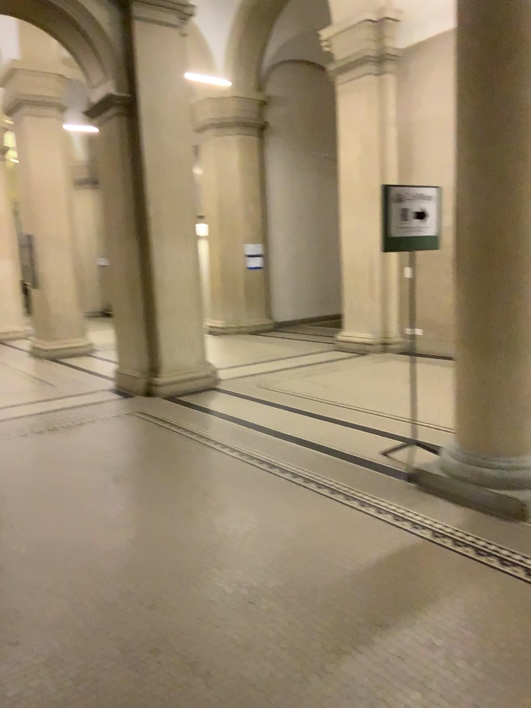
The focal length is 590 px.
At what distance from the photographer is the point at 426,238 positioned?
3709 mm

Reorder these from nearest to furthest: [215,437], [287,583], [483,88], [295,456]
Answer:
[287,583] < [483,88] < [295,456] < [215,437]

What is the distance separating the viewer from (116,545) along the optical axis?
301cm

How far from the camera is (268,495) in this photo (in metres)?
3.58

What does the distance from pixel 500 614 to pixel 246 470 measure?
2049 mm

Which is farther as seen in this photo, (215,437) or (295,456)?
(215,437)

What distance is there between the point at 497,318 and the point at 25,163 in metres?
3.39

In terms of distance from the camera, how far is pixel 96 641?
2234 millimetres

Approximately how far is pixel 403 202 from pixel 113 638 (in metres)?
2.83

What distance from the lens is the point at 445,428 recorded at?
465cm

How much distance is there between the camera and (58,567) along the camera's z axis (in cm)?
282

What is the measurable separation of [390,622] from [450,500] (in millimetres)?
1243

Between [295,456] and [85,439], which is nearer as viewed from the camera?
[295,456]

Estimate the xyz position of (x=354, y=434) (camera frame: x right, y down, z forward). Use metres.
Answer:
(0.71, 0.70, 4.69)

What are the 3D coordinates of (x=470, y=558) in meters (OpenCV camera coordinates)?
(0.95, 0.98, 2.71)

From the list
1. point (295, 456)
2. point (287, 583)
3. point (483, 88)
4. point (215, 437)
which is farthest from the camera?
point (215, 437)

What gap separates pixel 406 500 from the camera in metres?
3.38

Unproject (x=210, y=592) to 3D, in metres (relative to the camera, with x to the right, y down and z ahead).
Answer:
(-0.23, 1.06, 2.53)

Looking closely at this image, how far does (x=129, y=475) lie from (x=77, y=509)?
1.85 ft

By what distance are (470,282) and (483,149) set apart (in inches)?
28.9

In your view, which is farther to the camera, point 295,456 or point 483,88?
point 295,456

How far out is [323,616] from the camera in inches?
91.3

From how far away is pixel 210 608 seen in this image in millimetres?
2412
